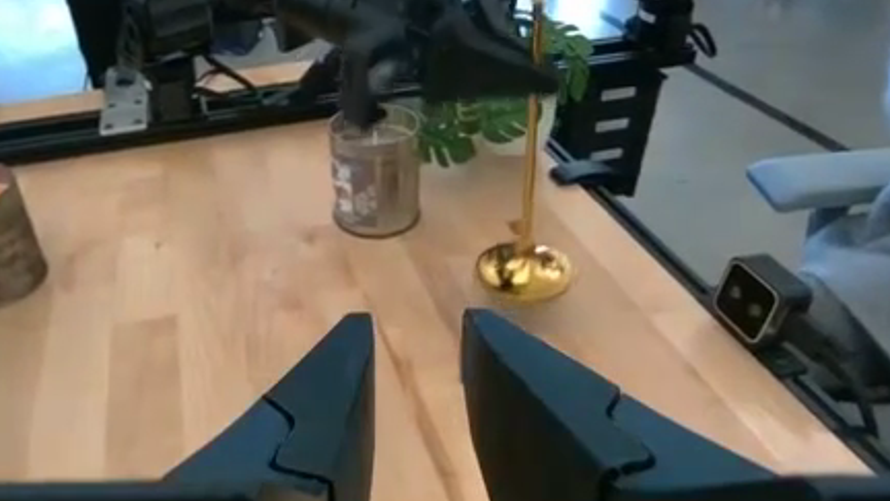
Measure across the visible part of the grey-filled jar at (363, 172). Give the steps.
Physical span ≈ 7.3 cm
Opposite edges: (330, 172), (419, 172)
Span in pixels = 419 - 330 = 89 px
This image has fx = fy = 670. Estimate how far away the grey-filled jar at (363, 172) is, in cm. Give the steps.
Distance = focal length × physical span / span in pixels = 670 × 7.3 / 89 = 55.0 cm
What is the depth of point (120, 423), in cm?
41.8
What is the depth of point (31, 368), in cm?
46.1
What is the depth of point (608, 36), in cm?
87.8
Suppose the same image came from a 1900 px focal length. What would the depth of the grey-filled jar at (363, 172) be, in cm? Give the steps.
Distance = focal length × physical span / span in pixels = 1900 × 7.3 / 89 = 155.8 cm
